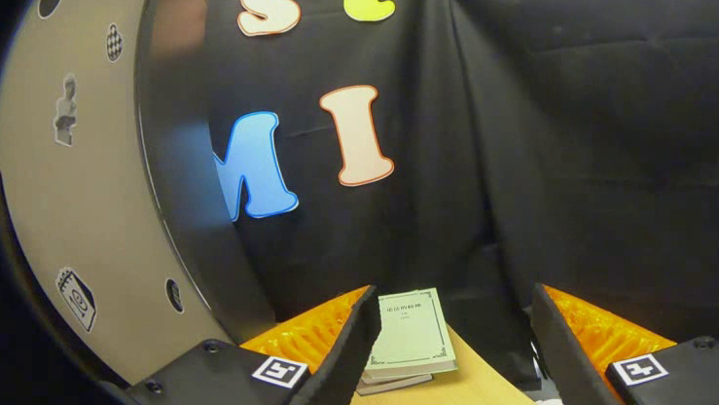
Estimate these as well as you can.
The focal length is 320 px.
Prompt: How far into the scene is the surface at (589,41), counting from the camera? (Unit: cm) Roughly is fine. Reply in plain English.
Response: Approximately 46 cm.

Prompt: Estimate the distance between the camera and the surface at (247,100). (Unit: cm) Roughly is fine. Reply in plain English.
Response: About 75 cm from the camera.

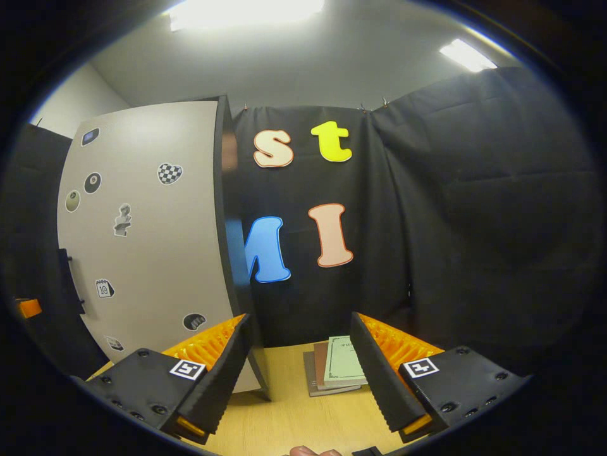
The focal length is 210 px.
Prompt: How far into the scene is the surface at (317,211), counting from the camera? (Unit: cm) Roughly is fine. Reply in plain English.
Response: Approximately 86 cm.

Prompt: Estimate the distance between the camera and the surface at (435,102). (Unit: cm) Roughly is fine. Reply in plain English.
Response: About 59 cm from the camera.

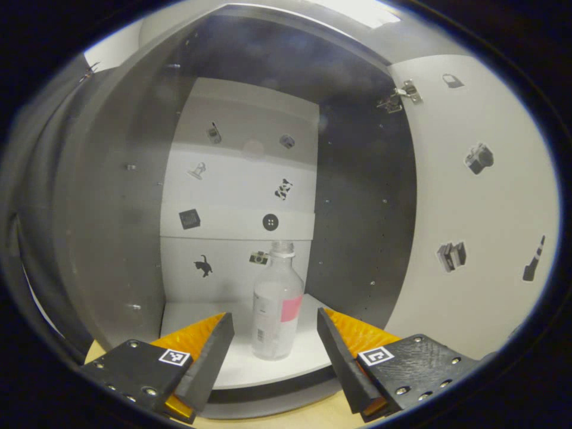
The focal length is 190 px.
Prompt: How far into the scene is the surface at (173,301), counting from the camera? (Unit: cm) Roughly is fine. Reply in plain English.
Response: Approximately 35 cm.

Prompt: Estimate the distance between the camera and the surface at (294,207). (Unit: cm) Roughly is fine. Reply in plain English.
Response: About 48 cm from the camera.

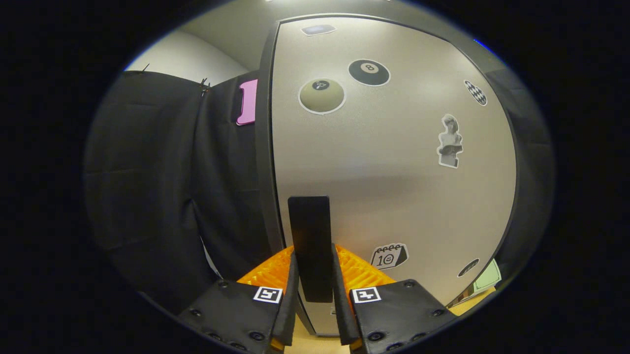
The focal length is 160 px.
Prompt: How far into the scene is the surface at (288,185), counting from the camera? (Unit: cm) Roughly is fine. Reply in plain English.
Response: Approximately 15 cm.

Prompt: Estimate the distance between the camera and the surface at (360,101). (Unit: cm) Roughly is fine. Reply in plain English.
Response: About 14 cm from the camera.

